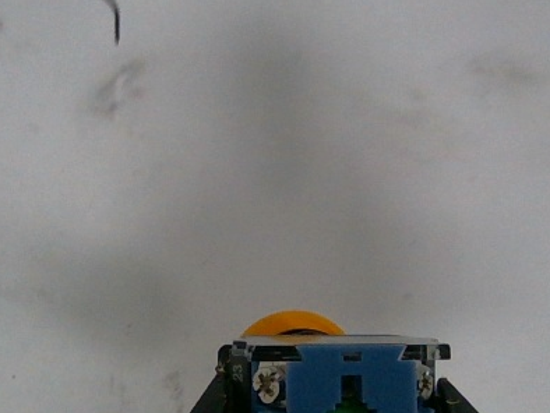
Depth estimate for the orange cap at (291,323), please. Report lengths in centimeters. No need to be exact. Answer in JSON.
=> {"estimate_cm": 13}
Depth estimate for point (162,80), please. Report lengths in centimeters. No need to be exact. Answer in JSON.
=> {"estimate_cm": 25}
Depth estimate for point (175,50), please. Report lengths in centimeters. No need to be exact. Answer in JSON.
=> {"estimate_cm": 25}
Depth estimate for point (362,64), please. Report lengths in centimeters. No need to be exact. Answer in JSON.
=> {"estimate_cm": 26}
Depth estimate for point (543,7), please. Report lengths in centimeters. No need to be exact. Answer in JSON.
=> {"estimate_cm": 28}
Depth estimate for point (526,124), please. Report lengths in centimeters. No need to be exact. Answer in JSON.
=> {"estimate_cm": 25}
